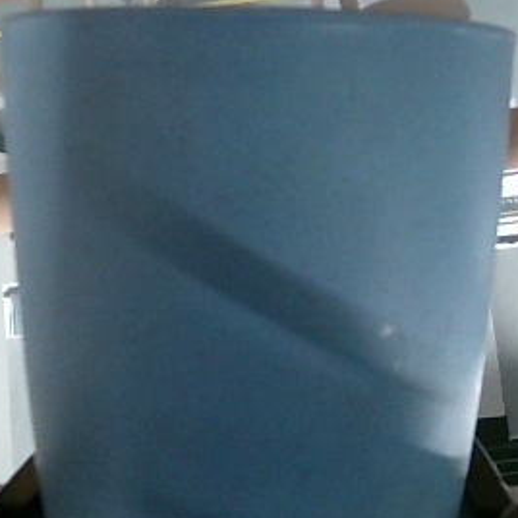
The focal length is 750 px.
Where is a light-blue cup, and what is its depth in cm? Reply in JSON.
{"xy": [252, 294], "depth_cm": 8.5}
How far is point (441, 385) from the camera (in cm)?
9.8
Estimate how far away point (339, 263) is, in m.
0.09
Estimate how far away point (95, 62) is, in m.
0.08
